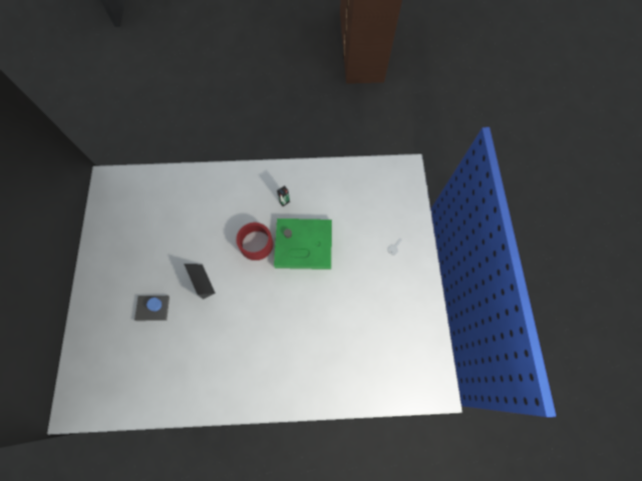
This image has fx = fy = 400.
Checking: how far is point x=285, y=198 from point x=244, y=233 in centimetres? 14.9
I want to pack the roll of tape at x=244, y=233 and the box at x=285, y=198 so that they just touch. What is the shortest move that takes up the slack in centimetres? 8.6
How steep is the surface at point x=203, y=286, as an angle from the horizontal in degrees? 58
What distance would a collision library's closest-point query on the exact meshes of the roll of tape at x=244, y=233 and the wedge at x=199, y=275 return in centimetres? 10.5
